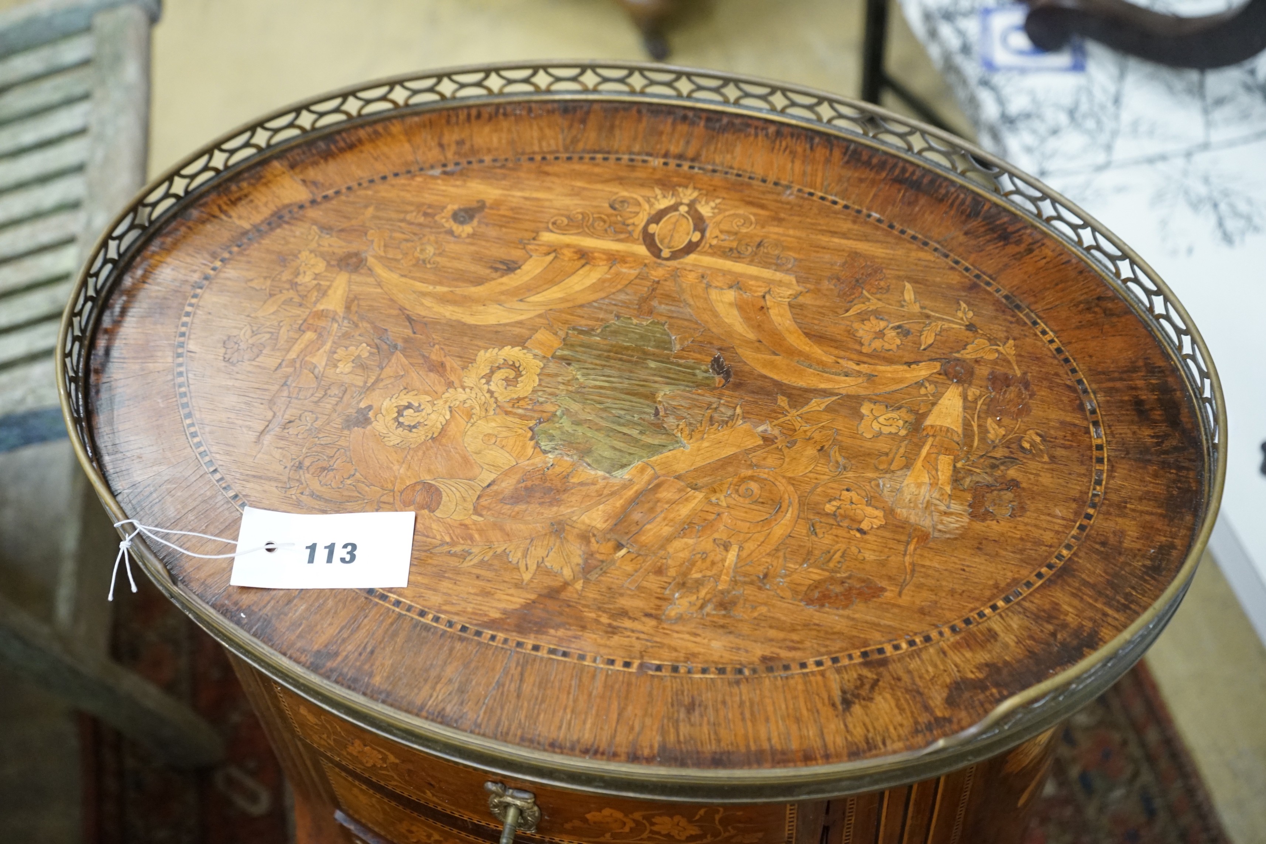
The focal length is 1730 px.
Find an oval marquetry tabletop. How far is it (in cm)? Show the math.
Position in the image: (657, 421)
Endpoints: (72, 333), (1207, 510)
Size in the image = √((1207 - 72)² + (510 - 333)²) = 1149 px
True size ≈ 48.1 cm
Distance = focal length · true size / size in the image = 1730 · 48.1 / 1149 = 72.4 cm
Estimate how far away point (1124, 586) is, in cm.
65.9
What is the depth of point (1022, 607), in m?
0.656
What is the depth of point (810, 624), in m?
0.656
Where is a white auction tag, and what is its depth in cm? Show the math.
Position in the image: (323, 549)
Endpoints: (233, 558), (412, 548)
Size in the image = √((412 - 233)² + (558 - 548)²) = 179 px
True size ≈ 7.0 cm
Distance = focal length · true size / size in the image = 1730 · 7.0 / 179 = 67.7 cm
